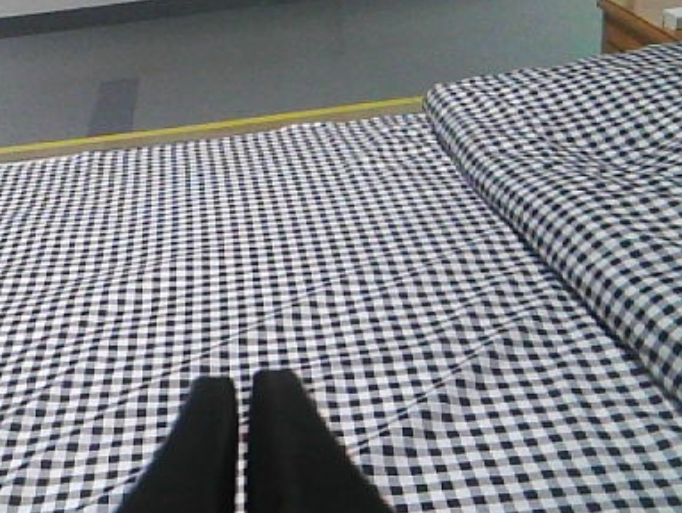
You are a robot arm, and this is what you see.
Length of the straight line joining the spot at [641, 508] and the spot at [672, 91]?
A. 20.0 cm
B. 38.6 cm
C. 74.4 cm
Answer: C
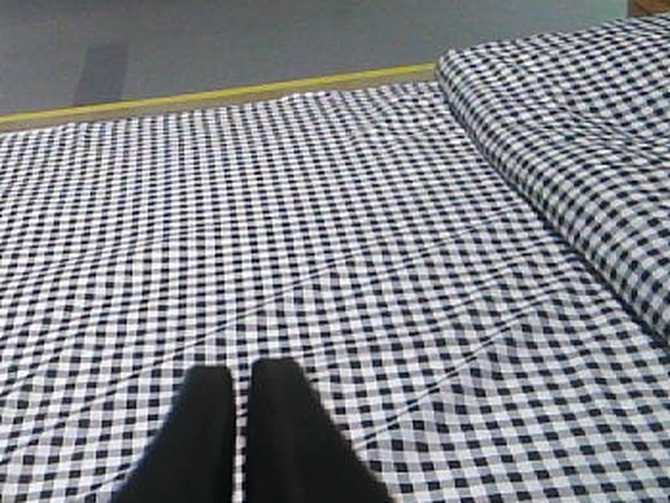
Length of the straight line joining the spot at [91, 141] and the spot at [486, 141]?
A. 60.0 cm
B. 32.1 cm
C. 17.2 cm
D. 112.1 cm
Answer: A
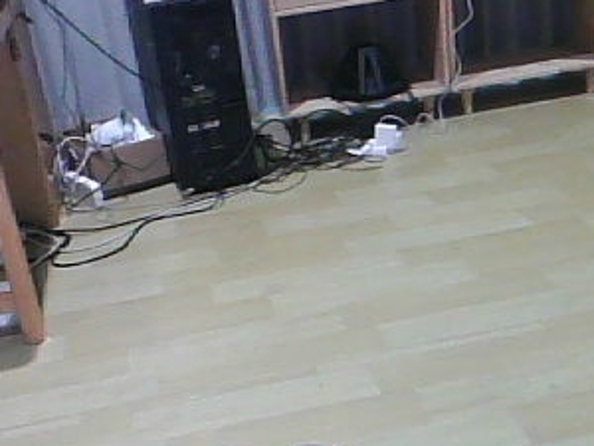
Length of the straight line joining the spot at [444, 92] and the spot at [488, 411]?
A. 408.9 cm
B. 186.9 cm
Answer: B
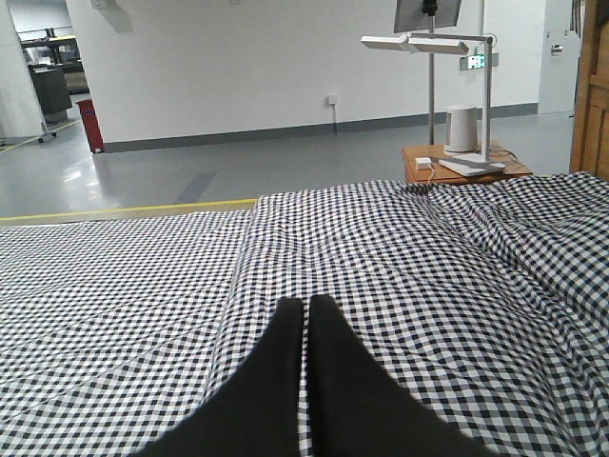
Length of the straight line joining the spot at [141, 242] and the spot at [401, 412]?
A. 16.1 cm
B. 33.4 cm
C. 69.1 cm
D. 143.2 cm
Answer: D
